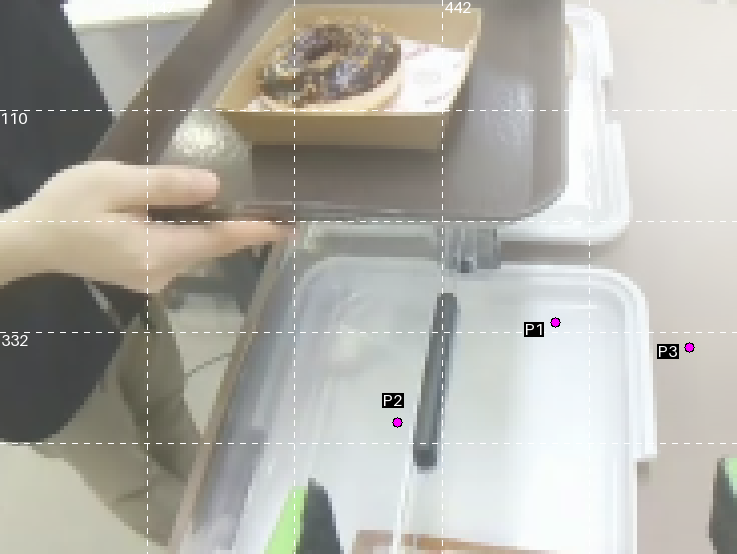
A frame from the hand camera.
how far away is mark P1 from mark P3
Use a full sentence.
The direct distance between mark P3 and mark P1 works out to 117mm.

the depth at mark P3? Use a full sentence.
Mark P3 lies at roughly 535mm from the camera.

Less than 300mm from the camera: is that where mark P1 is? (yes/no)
no

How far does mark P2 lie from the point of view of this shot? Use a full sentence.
Mark P2 appears at a camera distance of 525mm.

